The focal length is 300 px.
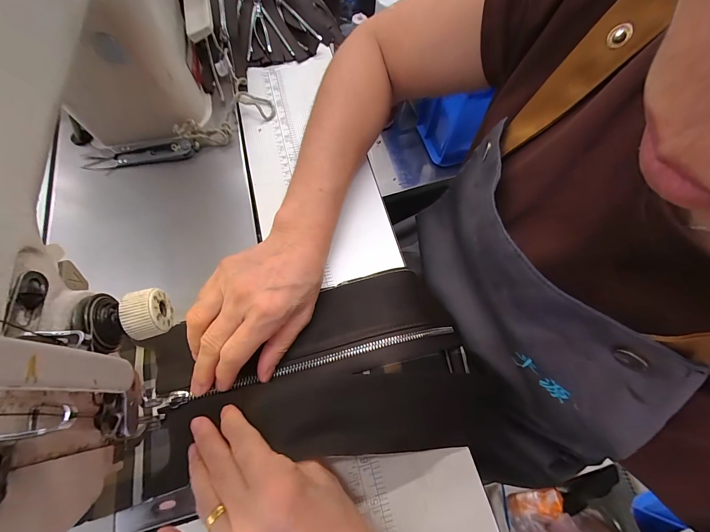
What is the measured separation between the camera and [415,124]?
67.2 cm

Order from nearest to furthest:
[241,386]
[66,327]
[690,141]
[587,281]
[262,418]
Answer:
[690,141], [66,327], [587,281], [262,418], [241,386]

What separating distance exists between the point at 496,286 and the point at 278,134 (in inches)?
10.28

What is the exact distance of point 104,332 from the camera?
0.120m

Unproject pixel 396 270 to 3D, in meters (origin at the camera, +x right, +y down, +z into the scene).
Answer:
(0.036, 0.004, 0.262)

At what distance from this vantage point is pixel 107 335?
12.0 centimetres

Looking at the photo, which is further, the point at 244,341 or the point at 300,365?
the point at 300,365

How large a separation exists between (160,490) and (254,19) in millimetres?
461

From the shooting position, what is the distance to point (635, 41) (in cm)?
15.8

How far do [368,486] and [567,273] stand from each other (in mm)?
194

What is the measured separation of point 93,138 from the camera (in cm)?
29.8

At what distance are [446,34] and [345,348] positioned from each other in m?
0.270

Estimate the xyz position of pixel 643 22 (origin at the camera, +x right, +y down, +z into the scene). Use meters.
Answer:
(0.147, -0.124, 0.154)

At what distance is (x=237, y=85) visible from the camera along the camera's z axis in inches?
13.29

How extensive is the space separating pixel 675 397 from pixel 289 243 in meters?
0.235

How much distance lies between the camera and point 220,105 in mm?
335

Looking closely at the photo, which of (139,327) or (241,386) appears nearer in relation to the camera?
(139,327)

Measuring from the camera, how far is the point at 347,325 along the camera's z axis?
24.3cm

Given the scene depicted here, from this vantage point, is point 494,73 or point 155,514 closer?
point 155,514

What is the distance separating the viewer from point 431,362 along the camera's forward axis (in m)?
0.239

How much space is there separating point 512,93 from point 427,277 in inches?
7.26

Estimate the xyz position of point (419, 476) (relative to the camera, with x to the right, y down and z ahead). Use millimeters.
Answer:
(45, 148, 213)

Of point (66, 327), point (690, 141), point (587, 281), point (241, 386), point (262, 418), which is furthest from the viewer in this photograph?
point (241, 386)
